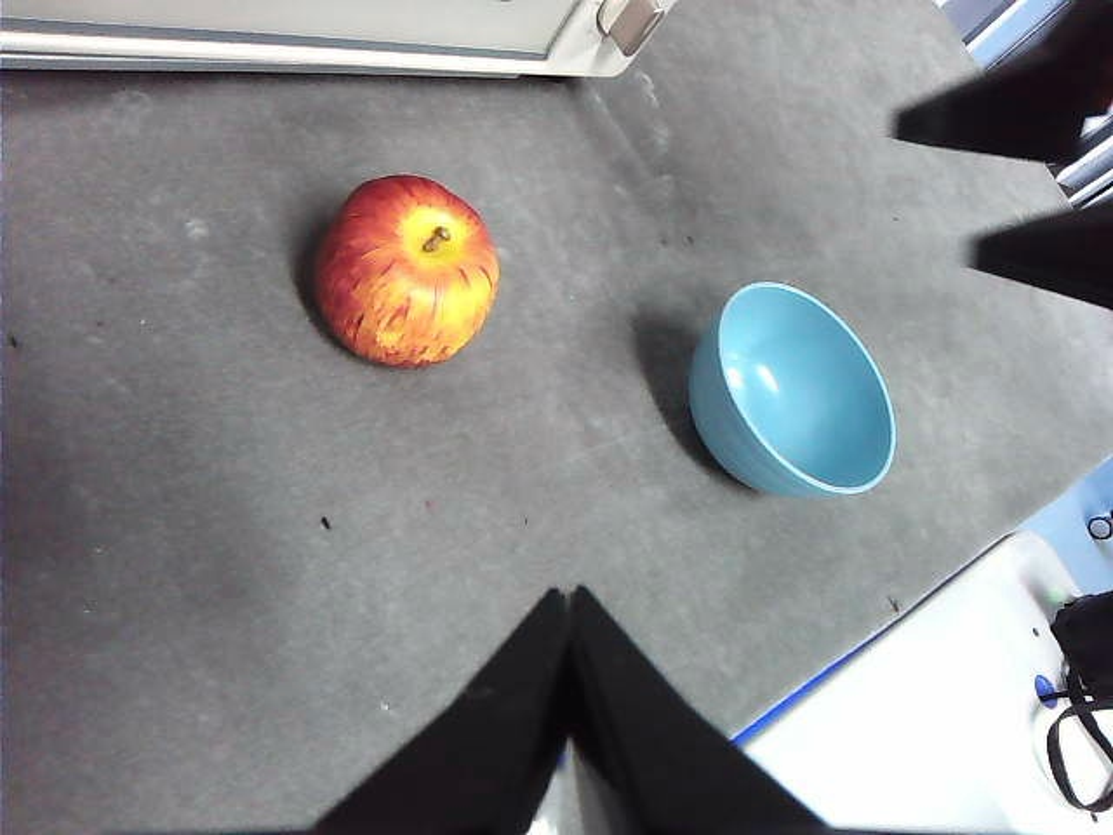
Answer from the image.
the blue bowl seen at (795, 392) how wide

Just about 4.6 in.

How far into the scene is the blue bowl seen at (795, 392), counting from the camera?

Looks like 18.6 in.

